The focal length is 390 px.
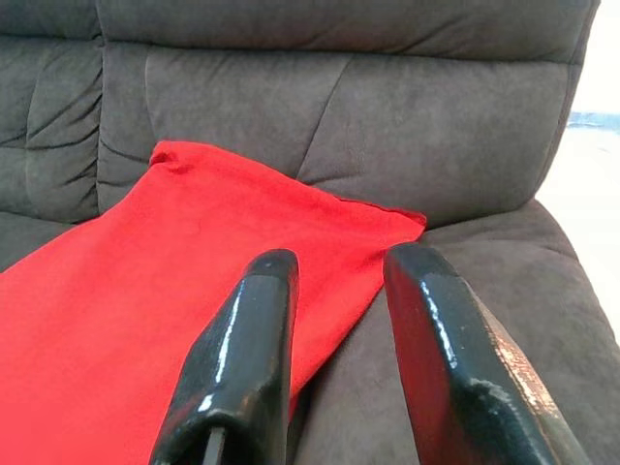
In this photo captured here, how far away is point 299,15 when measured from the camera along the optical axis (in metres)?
0.497

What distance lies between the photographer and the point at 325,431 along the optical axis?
30.5 centimetres

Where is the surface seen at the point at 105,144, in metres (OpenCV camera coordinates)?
(-0.345, -0.139, 0.656)

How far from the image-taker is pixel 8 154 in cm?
69.9

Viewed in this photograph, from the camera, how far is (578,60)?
472 mm

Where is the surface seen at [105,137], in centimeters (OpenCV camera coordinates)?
(-34.4, -15.2, 65.2)

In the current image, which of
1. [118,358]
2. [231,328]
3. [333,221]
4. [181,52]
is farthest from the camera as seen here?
[181,52]

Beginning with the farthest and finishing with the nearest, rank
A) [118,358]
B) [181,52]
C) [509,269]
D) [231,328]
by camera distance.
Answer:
[181,52] > [509,269] > [118,358] > [231,328]

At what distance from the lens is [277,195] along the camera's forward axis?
513 millimetres

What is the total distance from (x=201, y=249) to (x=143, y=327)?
0.367 ft

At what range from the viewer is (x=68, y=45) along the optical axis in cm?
65.2

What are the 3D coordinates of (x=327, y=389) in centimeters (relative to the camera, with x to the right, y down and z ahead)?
(1.5, 14.1, 33.9)

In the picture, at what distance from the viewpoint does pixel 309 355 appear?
34.6cm

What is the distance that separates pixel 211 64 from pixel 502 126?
1.314 feet

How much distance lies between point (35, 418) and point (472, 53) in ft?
1.793

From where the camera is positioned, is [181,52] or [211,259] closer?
[211,259]

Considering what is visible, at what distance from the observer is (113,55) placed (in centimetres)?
62.6

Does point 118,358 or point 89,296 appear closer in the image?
point 118,358

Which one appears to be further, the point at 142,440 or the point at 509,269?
the point at 509,269

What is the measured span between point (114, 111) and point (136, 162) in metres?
0.090

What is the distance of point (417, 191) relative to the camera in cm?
49.4

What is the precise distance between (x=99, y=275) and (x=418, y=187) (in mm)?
370

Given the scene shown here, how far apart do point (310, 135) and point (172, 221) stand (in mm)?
211
